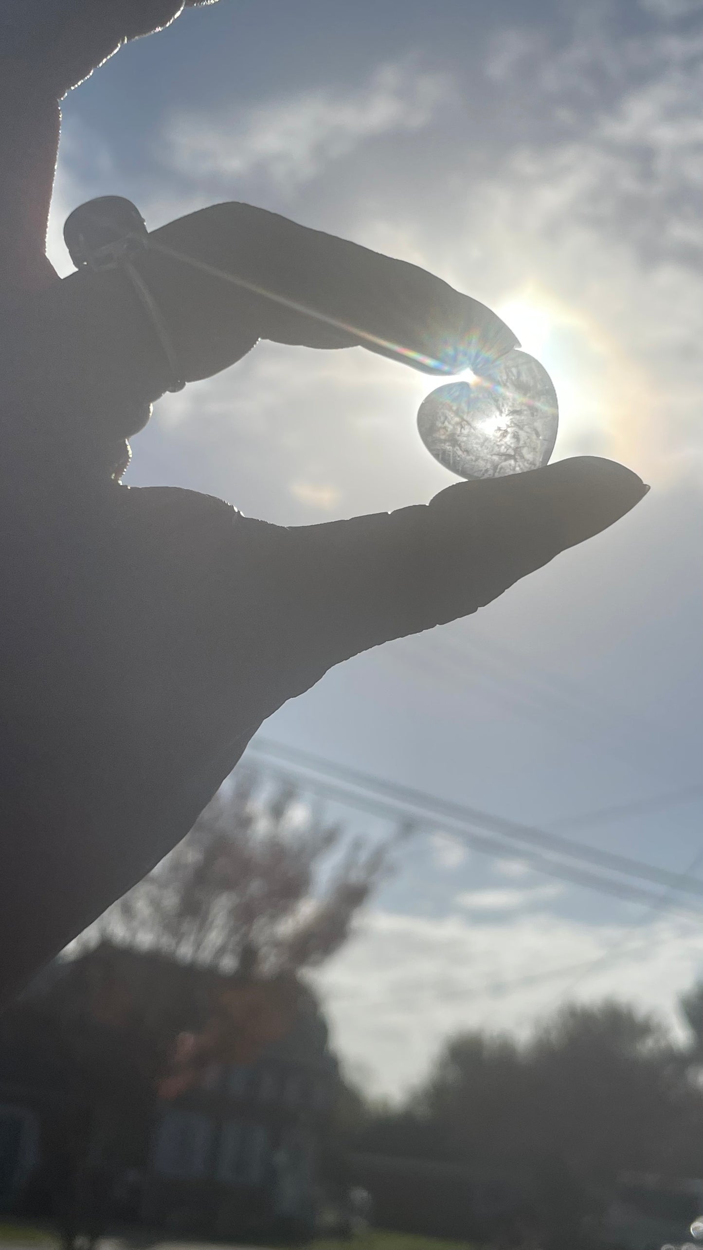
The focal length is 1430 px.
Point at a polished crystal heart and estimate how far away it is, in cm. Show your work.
Location: (493, 420)
Edge pixels: (425, 446), (555, 395)
Span in the image = √((555 − 425)² + (446 − 395)²) = 140 px
Real span ≈ 2.1 cm
Distance from the camera = focal length × real span / span in the image = 1430 × 2.1 / 140 = 21.4 cm
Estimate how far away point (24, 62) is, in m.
0.214
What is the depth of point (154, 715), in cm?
17.7
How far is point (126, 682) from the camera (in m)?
0.176
